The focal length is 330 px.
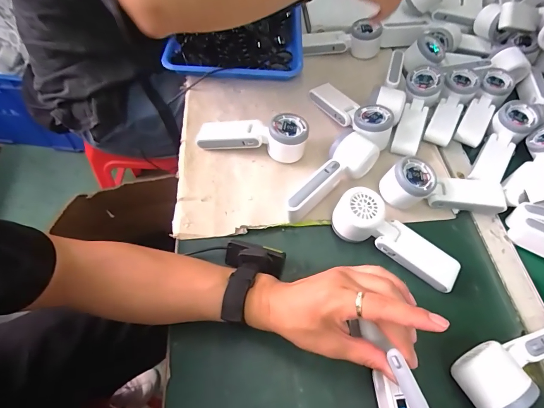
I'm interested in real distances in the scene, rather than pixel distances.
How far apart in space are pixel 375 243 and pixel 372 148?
136mm

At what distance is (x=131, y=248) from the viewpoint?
1.252 ft

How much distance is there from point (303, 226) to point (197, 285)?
0.17 metres

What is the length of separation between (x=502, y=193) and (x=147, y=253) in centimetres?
46.9

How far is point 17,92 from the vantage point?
137.5 centimetres

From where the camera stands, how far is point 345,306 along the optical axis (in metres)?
0.27

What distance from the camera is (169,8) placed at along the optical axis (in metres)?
0.37

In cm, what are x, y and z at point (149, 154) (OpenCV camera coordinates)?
(-31.0, -12.5, 85.4)

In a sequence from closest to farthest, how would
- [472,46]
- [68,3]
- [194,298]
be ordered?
[194,298], [68,3], [472,46]

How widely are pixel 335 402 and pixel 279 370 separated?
0.06 m

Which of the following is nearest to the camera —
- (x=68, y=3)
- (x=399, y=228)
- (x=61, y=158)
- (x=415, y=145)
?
(x=399, y=228)

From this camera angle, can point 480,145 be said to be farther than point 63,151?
No

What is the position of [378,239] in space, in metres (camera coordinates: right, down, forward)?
(0.132, 0.044, 0.401)

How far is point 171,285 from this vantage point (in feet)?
1.13

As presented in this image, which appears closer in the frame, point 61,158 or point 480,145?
point 480,145

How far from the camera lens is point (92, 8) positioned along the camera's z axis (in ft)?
1.98

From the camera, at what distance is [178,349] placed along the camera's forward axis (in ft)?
1.19

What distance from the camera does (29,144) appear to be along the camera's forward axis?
162.1 centimetres

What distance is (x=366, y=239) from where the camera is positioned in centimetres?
42.5

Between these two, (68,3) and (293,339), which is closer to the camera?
(293,339)

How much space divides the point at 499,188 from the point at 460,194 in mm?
62

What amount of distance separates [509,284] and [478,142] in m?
0.24

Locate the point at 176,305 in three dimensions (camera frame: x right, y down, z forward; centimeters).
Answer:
(-9.8, 10.4, 34.3)
